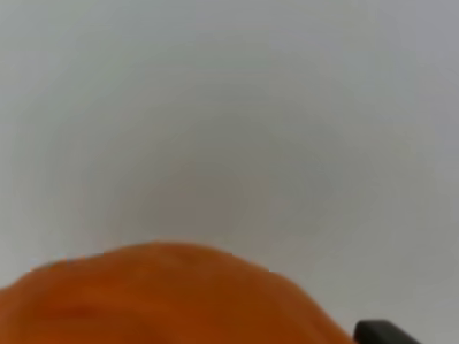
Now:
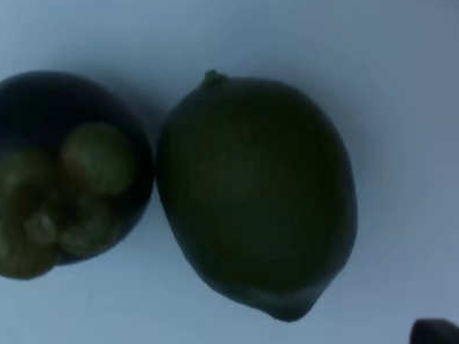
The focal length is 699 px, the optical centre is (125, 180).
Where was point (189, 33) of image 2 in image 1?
out of view
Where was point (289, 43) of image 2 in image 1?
out of view
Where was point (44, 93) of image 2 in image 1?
out of view
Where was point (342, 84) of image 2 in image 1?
out of view
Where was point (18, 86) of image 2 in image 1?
out of view
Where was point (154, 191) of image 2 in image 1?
out of view
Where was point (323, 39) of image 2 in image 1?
out of view
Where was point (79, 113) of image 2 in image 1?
out of view
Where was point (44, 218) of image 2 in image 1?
out of view
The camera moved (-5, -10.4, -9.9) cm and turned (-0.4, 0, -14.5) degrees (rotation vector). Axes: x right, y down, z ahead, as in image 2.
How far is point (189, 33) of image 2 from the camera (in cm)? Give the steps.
Same point in image 1: out of view, so can't triangulate
Estimated depth ≈ 24.6 cm
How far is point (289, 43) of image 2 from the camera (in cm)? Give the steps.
Same point in image 1: out of view, so can't triangulate
Estimated depth ≈ 24.6 cm
